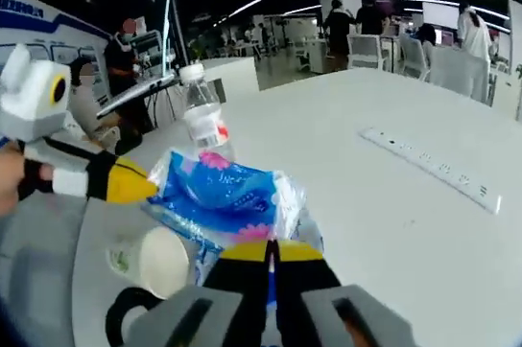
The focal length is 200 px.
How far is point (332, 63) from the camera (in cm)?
339.6
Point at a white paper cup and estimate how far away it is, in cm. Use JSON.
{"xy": [153, 259], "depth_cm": 13.8}
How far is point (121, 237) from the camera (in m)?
0.223
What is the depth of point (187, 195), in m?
0.164
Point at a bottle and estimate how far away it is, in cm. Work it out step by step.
Pixel: (204, 122)
Edges: (184, 120), (221, 110)
Span in pixels = sqrt((221 - 184)**2 + (120 - 110)**2) = 38 px
True span ~ 5.2 cm
Depth = focal length * true span / span in pixels = 200 * 5.2 / 38 = 27.4 cm
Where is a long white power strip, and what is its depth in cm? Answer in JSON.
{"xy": [388, 141], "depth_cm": 32.9}
